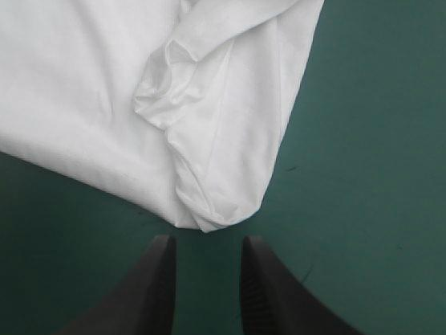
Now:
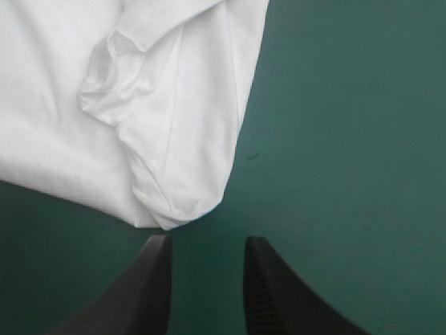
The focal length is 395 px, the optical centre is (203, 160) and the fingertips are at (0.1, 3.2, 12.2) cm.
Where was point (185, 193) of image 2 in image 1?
[225, 198]
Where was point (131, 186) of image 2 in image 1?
[175, 188]
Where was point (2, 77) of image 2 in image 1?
[62, 76]
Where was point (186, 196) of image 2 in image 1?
[226, 202]
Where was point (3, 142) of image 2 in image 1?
[60, 136]
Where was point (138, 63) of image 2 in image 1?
[190, 72]
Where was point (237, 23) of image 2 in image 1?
[285, 39]
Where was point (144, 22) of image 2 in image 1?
[199, 33]
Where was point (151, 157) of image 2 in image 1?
[195, 162]
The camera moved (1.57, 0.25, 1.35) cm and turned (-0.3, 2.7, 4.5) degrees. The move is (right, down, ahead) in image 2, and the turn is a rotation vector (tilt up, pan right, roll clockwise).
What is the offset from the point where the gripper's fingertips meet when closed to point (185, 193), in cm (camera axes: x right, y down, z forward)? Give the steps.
In image 1: (225, 198)
Lens distortion: small
With the camera's turn undone = (225, 198) rotated by (0.3, -2.7, -4.5) degrees = (209, 195)
Disparity in x = 209 − 185 = 24 px
Pixels from centre = 209 − 203 = 6 px
Depth = (focal length × move right − pixels from centre × move ahead) / disparity = (395 × 1.57 − 6 × 1.35) / 24 = (620.15 − 8.1) / 24 = 612.05 / 24 = 25.5 cm
Right of the camera = (x − centre x) × depth / focal length = (185 − 203) × 25.5 / 395 = -1.2 cm
Down from the camera = (y − centre y) × depth / focal length = (193 − 160) × 25.5 / 395 = 2.1 cm
Offset = (right, down, depth) − fingertips = (-1.2, 2.1, 25.5) − (0.1, 3.2, 12.2) = (-1.3, -1.1, 13.3) cm
Between the fingers? no
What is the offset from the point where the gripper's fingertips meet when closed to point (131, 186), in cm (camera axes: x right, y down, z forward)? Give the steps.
In image 1: (175, 188)
Lens distortion: small
With the camera's turn undone = (175, 188) rotated by (0.3, -2.7, -4.5) degrees = (158, 189)
Disparity in x = 158 − 131 = 27 px
Pixels from centre = 158 − 203 = -45 px
Depth = (focal length × move right − pixels from centre × move ahead) / disparity = (395 × 1.57 − (-45) × 1.35) / 27 = (620.15 − (-60.75)) / 27 = 680.9 / 27 = 25.2 cm
Right of the camera = (x − centre x) × depth / focal length = (131 − 203) × 25.2 / 395 = -4.6 cm
Down from the camera = (y − centre y) × depth / focal length = (186 − 160) × 25.2 / 395 = 1.7 cm
Offset = (right, down, depth) − fingertips = (-4.6, 1.7, 25.2) − (0.1, 3.2, 12.2) = (-4.7, -1.5, 13.0) cm
Between the fingers? no
